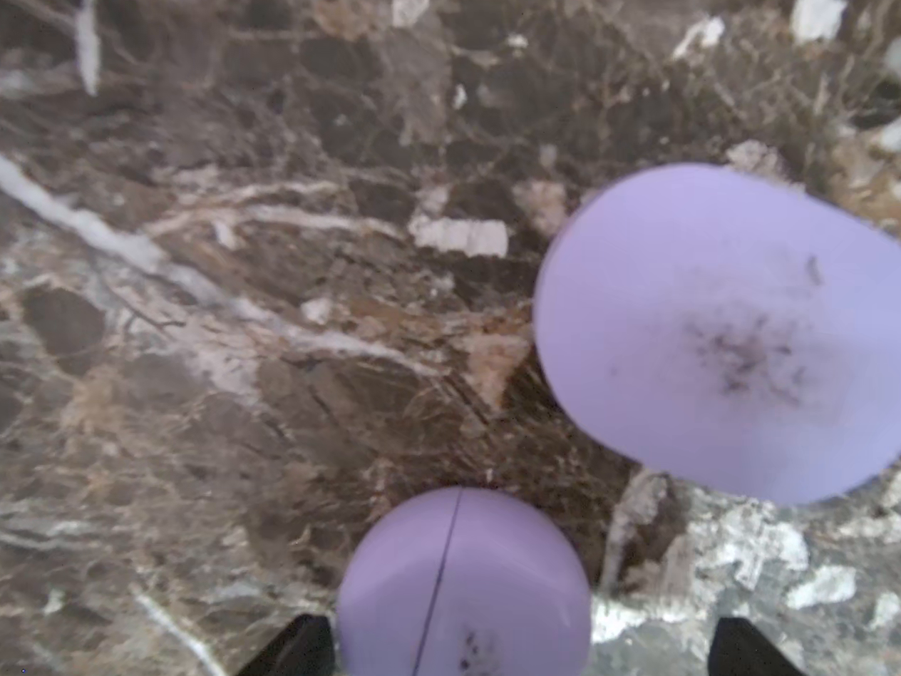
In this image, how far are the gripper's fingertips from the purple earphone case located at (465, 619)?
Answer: 1.7 centimeters
